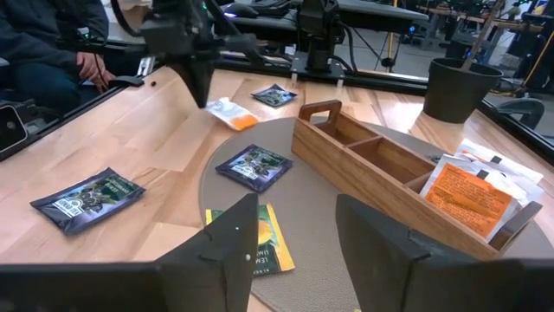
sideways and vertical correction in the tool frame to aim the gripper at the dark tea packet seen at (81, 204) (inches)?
In the end effector's frame, pointing the fingers straight at the dark tea packet seen at (81, 204) calls for a shift of 7.4 inches left and 2.9 inches down.

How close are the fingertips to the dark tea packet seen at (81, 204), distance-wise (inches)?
The gap between the jaw tips and the dark tea packet seen at (81, 204) is about 9.4 inches.

